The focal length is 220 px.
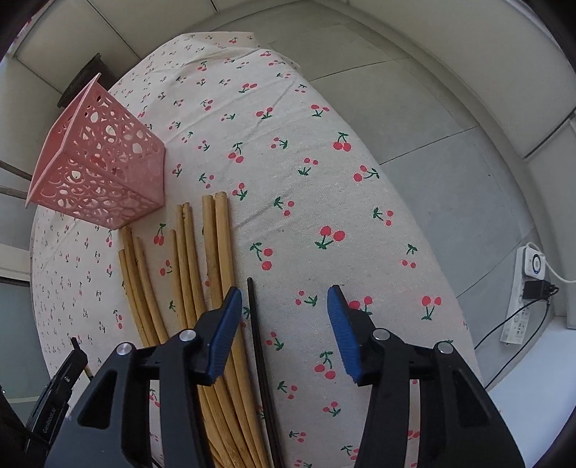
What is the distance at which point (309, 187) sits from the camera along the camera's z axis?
0.456 feet

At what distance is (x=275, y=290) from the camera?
13.0 cm

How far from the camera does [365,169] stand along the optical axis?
0.135 metres

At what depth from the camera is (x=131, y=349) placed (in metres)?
0.059

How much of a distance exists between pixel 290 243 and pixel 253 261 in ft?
0.085

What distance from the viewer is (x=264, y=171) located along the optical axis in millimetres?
148

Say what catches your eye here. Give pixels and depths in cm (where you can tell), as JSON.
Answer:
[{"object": "basket", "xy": [104, 168], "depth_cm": 9.9}, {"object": "plugged charger", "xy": [525, 288]}, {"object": "dark stand", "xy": [79, 78]}, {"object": "grey tiled floor", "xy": [416, 124], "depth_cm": 40.6}, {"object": "bamboo chopsticks", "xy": [216, 259], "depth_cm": 13.9}]

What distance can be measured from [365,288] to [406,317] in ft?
0.102

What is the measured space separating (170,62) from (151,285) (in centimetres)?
29.6

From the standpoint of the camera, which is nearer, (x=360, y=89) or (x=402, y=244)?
(x=402, y=244)

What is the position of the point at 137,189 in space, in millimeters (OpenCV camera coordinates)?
(-107, -32, 132)

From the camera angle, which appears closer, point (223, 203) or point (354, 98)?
point (223, 203)

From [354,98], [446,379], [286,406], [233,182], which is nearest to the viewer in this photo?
[446,379]

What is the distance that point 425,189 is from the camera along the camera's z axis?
37.6cm

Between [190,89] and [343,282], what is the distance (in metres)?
0.239

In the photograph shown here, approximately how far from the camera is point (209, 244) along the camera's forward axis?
141mm

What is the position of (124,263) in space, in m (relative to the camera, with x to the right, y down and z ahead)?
(-0.137, 0.024, 0.150)

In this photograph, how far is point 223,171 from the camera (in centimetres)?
15.5
